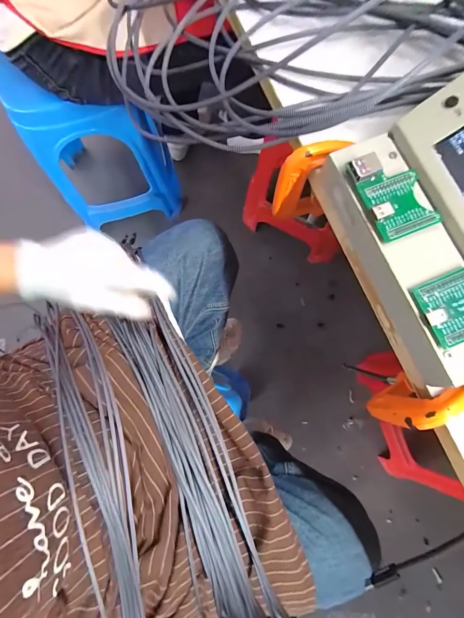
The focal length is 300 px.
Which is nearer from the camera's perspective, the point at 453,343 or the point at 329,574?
the point at 453,343

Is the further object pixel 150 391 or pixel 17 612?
pixel 150 391

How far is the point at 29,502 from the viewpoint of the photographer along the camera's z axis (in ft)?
0.620

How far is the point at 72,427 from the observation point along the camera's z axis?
30.4 centimetres

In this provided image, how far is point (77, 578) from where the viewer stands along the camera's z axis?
0.262 meters

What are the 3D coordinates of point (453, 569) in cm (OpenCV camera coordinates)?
(63.2, 74.5, 84.3)

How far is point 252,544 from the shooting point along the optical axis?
1.044 feet

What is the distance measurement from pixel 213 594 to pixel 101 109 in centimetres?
83.7

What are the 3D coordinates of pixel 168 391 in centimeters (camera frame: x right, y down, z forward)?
(-7.4, 9.5, 34.2)

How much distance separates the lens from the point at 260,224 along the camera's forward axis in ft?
3.293

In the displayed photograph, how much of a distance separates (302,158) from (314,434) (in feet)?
2.856

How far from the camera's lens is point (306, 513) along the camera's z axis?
1.181 ft

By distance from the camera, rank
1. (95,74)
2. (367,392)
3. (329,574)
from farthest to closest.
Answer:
(367,392), (95,74), (329,574)

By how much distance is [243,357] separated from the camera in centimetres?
100.2

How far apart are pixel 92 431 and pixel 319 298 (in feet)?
2.664

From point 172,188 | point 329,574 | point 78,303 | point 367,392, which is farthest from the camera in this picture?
point 172,188

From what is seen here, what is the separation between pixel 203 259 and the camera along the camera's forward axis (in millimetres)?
415

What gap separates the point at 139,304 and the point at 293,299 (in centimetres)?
75.4

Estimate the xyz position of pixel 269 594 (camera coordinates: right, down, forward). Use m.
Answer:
(0.041, 0.312, 0.322)

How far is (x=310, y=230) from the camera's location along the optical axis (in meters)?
0.875

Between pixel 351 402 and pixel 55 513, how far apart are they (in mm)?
854

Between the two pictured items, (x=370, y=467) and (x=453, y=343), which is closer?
(x=453, y=343)

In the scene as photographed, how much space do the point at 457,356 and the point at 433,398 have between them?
1.44 inches
